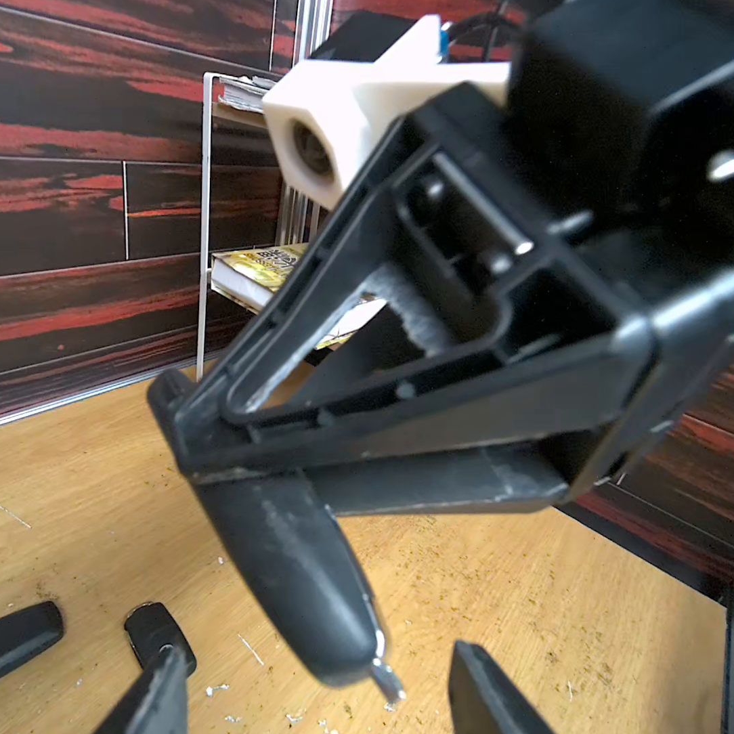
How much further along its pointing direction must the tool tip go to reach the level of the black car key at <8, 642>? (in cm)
15.6 centimeters

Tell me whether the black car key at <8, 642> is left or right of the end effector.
left

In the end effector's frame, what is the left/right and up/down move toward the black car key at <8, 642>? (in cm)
21.6 centimeters to the left, 19.7 centimeters down

